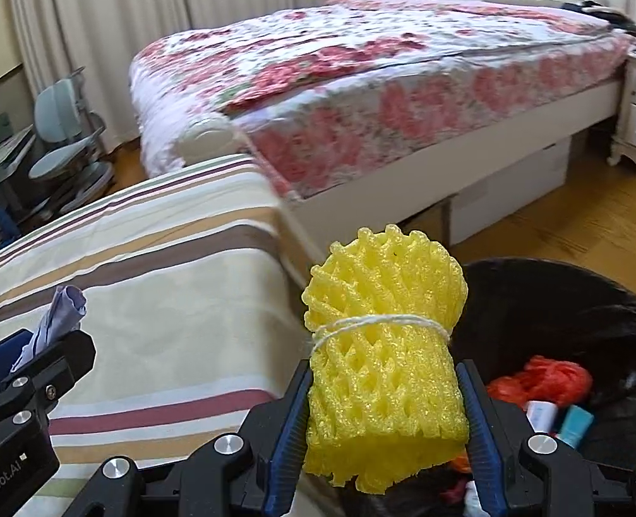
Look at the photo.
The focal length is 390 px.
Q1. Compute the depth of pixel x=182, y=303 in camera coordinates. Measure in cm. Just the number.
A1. 25

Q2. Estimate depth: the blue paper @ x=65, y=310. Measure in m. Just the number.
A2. 0.13

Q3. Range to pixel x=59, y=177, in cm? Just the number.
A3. 226

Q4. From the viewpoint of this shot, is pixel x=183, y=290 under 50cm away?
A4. yes

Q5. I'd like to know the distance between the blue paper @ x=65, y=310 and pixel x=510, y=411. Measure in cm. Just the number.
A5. 16

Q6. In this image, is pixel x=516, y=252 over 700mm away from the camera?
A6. yes

